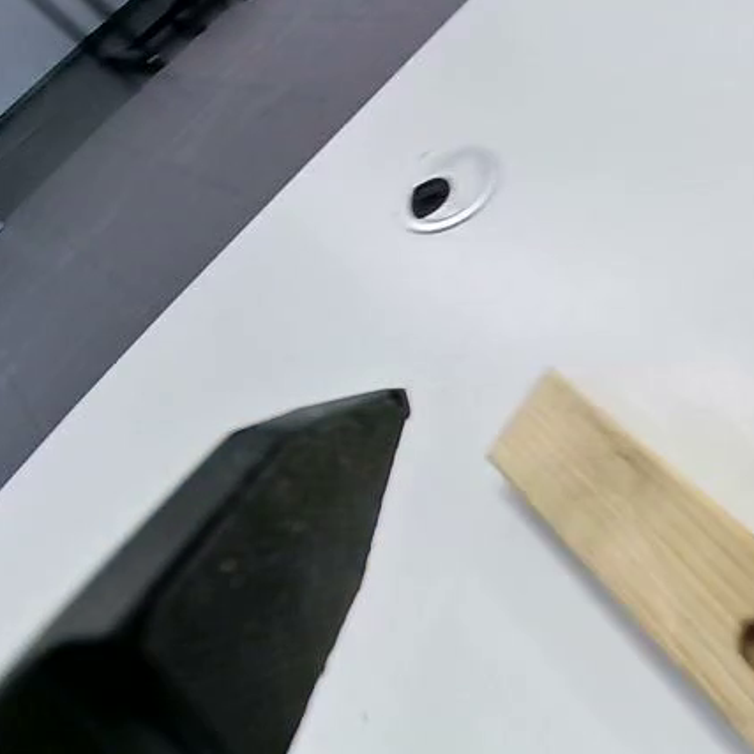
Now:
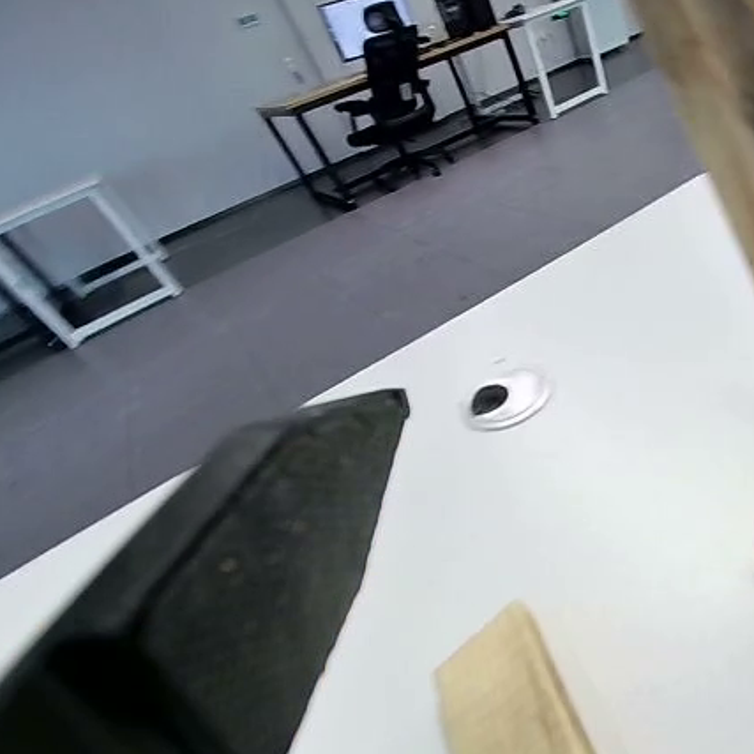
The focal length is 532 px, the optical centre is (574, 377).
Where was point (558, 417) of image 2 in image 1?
[517, 193]
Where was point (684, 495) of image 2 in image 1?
[682, 226]
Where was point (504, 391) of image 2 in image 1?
[443, 184]
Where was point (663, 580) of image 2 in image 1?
[686, 308]
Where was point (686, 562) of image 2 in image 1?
[704, 286]
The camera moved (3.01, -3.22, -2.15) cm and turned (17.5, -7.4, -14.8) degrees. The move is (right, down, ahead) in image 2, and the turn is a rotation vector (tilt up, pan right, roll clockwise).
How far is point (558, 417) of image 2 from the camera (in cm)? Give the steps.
In image 1: (517, 193)
Lens distortion: small
Corrected for the turn = (517, 193) rotated by (-17.5, 7.4, 14.8) degrees = (613, 362)
Shift in x = 613 - 558 = 55 px
Pixels from centre = 613 - 574 = 39 px
Depth = (focal length * move right - pixels from centre * move ahead) / shift = (532 * 3.01 - 39 * (-2.15)) / 55 = (1601.32 - (-83.85)) / 55 = 1685.17 / 55 = 30.6 cm
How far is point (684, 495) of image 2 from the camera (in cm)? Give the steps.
In image 1: (682, 226)
Lens distortion: small
Corrected for the turn = (682, 226) rotated by (-17.5, 7.4, 14.8) degrees = (766, 430)
Shift in x = 766 - 684 = 82 px
Pixels from centre = 766 - 574 = 192 px
Depth = (focal length * move right - pixels from centre * move ahead) / shift = (532 * 3.01 - 192 * (-2.15)) / 82 = (1601.32 - (-412.8)) / 82 = 2014.12 / 82 = 24.6 cm
